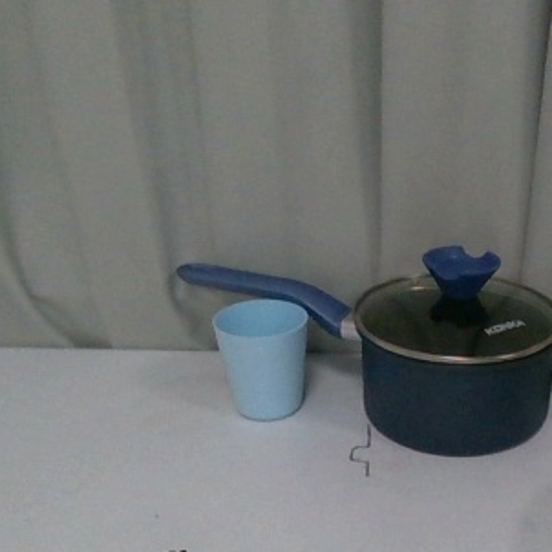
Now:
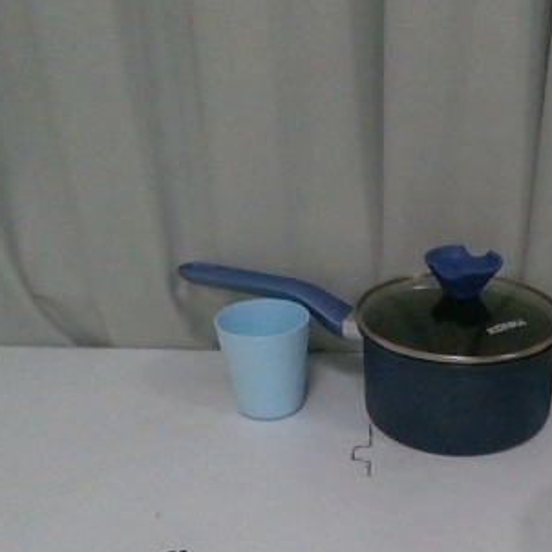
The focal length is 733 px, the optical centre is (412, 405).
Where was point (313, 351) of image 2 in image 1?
[311, 352]
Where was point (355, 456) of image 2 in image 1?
[353, 456]
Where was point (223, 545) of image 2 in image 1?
[222, 546]
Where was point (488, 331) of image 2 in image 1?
[486, 332]
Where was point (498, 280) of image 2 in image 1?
[495, 281]
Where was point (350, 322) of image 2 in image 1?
[348, 323]
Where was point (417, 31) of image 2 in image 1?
[415, 32]
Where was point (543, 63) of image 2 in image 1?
[541, 63]
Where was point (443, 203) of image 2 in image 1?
[441, 204]
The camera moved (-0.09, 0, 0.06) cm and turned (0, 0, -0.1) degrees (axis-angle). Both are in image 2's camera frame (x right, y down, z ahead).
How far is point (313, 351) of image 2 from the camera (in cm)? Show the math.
In image 1: (311, 352)
Lens distortion: small
Corrected for the turn = (311, 352) rotated by (0, 0, 0.1) degrees = (311, 352)
Shift in x = 311 - 313 = -2 px, too small to triangulate
Estimated depth ≈ 72.0 cm
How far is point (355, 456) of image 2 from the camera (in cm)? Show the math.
In image 1: (353, 456)
Lens distortion: small
Corrected for the turn = (353, 456) rotated by (0, 0, 0.1) degrees = (353, 456)
Shift in x = 353 - 355 = -2 px, too small to triangulate
Estimated depth ≈ 57.2 cm
